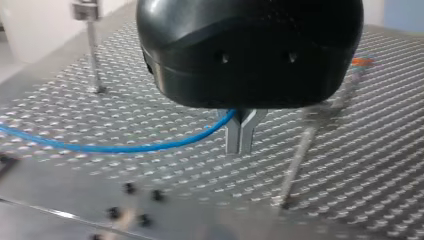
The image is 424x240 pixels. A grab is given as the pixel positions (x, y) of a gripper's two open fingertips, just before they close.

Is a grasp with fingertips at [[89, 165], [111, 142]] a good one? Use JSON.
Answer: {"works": true}

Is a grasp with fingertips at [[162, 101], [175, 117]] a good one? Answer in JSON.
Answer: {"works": false, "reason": "misses"}

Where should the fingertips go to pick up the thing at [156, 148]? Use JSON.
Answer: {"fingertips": [[110, 169], [116, 137]]}

